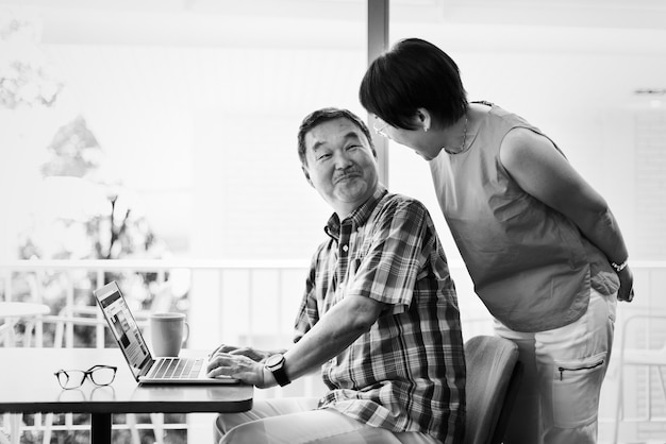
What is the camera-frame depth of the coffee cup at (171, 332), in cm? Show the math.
Edges: (169, 313), (169, 357)
Real size across the view ≈ 10.7 cm
Size in the image = 357 − 313 = 44 px
Focal length ≈ 760 px
Depth = focal length × real size / size in the image = 760 × 10.7 / 44 = 184.8 cm
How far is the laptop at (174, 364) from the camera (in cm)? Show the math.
Edges: (110, 282), (237, 384)
Real size across the view ≈ 35.7 cm
Size in the image = √((237 − 110)² + (384 − 282)²) = 163 px
Depth = focal length × real size / size in the image = 760 × 35.7 / 163 = 166.5 cm
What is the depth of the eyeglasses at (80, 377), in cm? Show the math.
Edges: (55, 376), (117, 370)
Real size across the view ≈ 13.2 cm
Size in the image = √((117 − 55)² + (376 − 370)²) = 62 px
Depth = focal length × real size / size in the image = 760 × 13.2 / 62 = 161.8 cm
